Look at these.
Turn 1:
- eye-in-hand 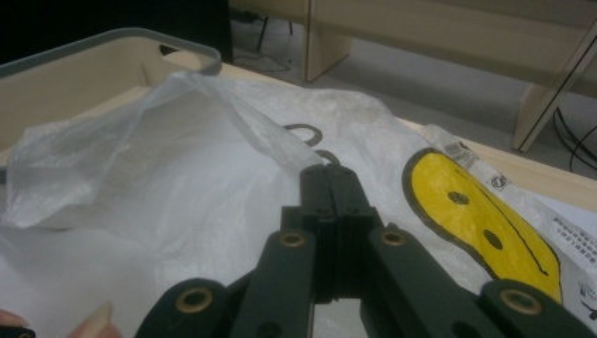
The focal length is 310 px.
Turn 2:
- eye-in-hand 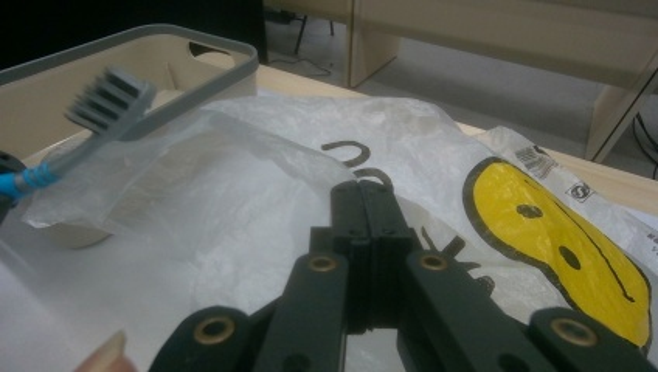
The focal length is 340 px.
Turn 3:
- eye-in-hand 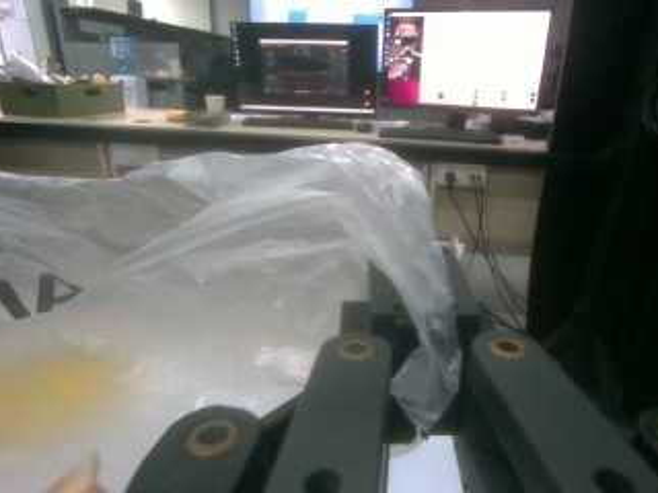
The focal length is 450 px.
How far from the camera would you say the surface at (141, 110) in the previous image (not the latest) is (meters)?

approximately 0.12 m

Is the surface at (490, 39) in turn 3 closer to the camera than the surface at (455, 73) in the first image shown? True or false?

true

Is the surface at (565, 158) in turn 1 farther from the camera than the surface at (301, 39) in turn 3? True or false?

false

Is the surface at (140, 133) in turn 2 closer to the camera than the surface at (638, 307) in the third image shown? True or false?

true

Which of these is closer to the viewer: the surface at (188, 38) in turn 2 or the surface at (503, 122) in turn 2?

the surface at (188, 38) in turn 2

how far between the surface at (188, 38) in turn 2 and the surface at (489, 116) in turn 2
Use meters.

approximately 1.64 m

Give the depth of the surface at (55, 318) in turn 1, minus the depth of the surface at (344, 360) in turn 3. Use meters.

0.16 m

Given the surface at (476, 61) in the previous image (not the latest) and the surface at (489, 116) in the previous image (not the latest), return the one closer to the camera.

the surface at (489, 116) in the previous image (not the latest)

